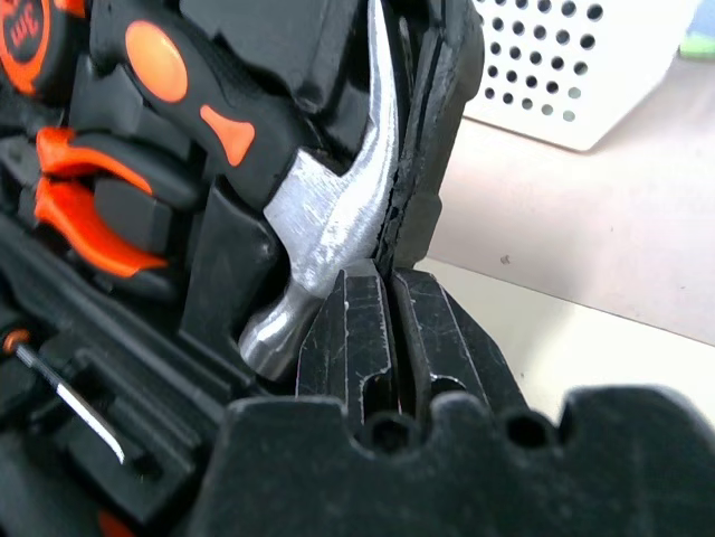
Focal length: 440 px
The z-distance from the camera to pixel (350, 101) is 11.5 centimeters.
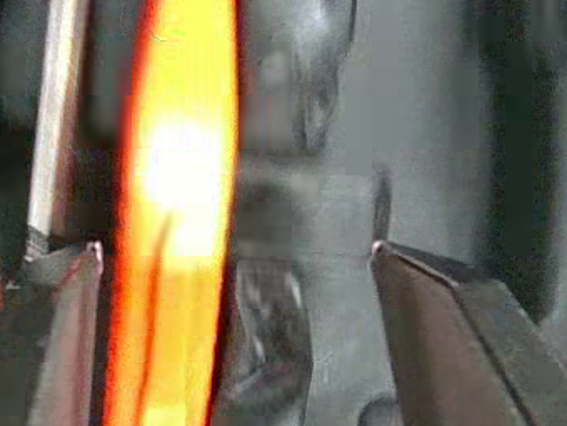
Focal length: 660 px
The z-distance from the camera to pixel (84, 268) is 10.1 centimeters.
